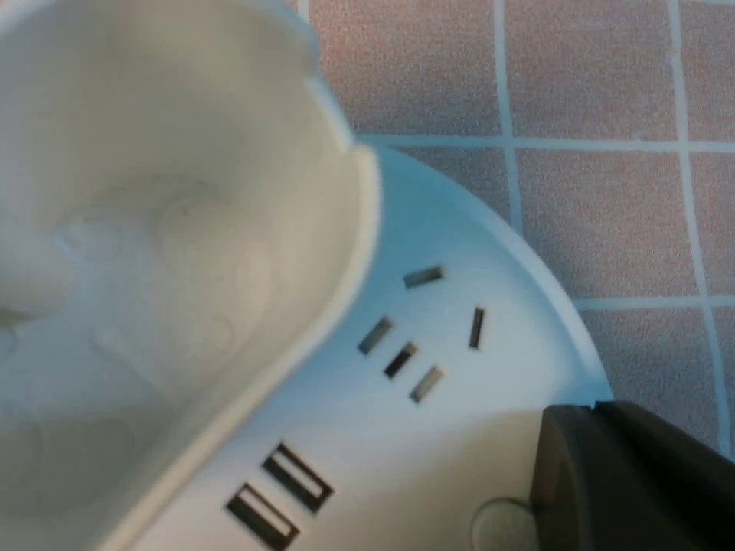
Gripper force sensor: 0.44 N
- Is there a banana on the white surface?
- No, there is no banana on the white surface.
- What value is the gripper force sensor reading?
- 0.44 N
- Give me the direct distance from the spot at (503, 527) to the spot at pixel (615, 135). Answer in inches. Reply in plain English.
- Roughly 3.8 in.
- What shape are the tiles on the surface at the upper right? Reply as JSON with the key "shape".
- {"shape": "square"}
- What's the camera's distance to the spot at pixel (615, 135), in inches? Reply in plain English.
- Around 6.5 in.
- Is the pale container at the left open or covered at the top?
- Open at the top
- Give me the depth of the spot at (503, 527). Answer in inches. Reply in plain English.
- Estimated at 4.6 in.
